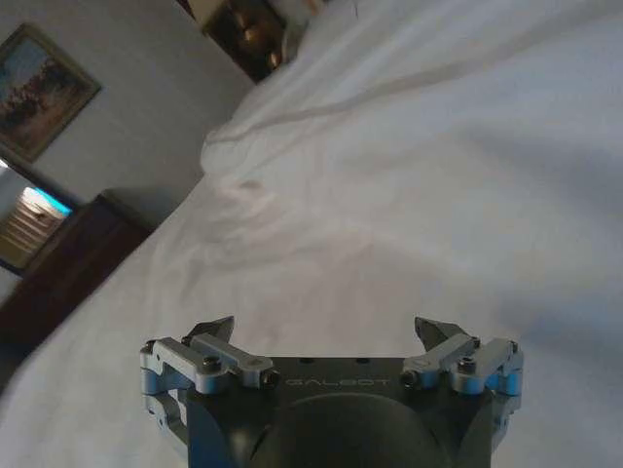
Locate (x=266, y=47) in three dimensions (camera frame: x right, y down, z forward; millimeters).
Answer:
(-230, -1070, 2138)

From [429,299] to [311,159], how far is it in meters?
0.214

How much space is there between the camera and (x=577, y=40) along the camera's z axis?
0.202 metres

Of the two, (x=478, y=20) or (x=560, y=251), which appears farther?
(x=478, y=20)

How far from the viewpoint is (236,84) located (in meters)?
3.282

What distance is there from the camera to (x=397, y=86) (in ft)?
1.149

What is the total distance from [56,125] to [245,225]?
9.592 feet

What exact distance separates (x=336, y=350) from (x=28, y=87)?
3.406 metres

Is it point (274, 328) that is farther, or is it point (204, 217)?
point (204, 217)

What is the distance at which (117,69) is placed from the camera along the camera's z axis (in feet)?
9.643

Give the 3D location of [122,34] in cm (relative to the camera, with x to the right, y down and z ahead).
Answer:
(-142.5, -156.0, 290.9)

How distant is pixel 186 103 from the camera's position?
3167 millimetres

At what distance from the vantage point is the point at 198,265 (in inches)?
26.21

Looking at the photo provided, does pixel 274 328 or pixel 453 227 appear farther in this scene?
pixel 274 328

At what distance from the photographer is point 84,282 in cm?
268.7

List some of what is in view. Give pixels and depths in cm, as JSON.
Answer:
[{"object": "bare duvet", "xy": [389, 175], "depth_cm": 29.8}]

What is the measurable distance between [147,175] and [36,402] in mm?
2523

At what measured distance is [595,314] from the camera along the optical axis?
6.79 inches
